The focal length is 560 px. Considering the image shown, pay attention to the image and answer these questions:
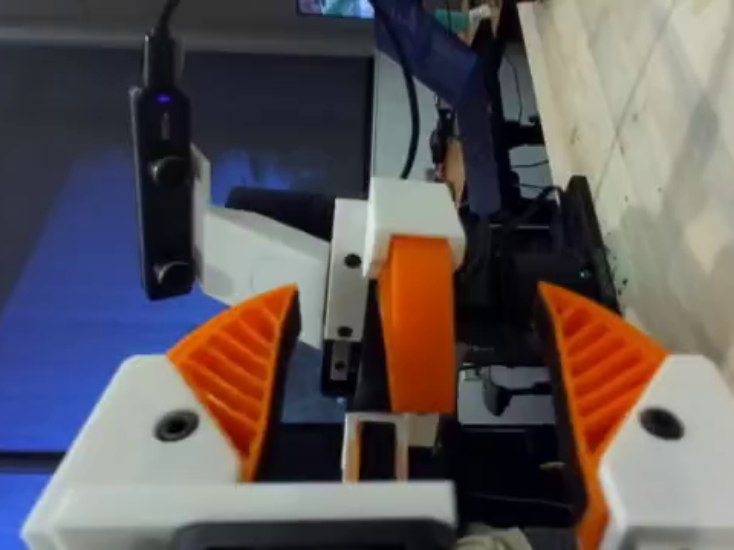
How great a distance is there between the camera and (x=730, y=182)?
26.3cm

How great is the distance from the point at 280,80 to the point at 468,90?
2.73 metres

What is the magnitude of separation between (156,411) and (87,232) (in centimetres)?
288.9

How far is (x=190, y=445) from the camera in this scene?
4.47 inches

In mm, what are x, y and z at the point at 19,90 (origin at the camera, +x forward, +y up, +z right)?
(3058, 976, -1831)

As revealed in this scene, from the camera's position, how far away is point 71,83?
121.98 inches

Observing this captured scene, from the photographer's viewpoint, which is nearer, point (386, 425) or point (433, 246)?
point (433, 246)

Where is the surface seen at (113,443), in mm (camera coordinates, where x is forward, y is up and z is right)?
(116, -34, -50)

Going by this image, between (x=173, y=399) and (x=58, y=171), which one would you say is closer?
(x=173, y=399)

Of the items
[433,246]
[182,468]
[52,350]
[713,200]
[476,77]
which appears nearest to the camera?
[182,468]

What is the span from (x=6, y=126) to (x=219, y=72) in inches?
45.27

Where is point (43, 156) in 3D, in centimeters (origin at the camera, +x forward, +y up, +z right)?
(288.5, 59.3, -160.7)

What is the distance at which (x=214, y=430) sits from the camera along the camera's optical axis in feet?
0.38

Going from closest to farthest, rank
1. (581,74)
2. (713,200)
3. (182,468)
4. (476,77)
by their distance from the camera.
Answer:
(182,468)
(713,200)
(581,74)
(476,77)

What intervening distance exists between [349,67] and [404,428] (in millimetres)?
3459

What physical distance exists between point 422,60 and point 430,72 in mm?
24

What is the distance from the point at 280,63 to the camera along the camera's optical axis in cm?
347.2

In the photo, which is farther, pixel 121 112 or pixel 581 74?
pixel 121 112

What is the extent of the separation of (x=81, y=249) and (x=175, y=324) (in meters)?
0.59

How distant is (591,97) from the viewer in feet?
1.48

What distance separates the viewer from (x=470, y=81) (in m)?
0.91

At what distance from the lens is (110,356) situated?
8.068ft

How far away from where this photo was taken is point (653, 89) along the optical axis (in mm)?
345
